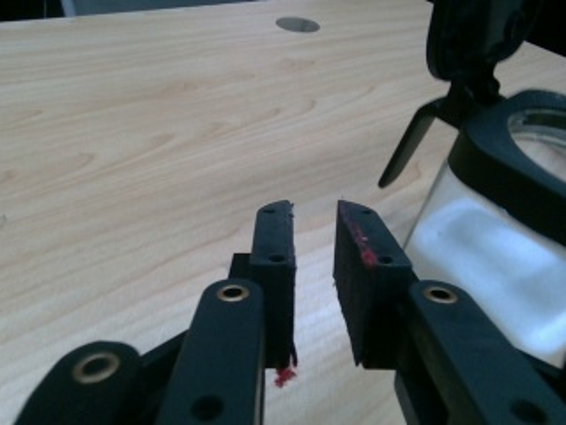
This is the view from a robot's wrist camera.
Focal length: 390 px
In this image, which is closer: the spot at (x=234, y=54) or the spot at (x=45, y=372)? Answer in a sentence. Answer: Of the spot at (x=234, y=54) and the spot at (x=45, y=372), the camera is closer to the spot at (x=45, y=372).
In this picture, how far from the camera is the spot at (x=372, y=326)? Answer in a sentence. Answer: From where the picture was taken, the spot at (x=372, y=326) is about 7.9 centimetres away.
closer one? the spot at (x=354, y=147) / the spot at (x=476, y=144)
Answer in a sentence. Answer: Between the spot at (x=354, y=147) and the spot at (x=476, y=144), the one closer to the camera is the spot at (x=476, y=144).
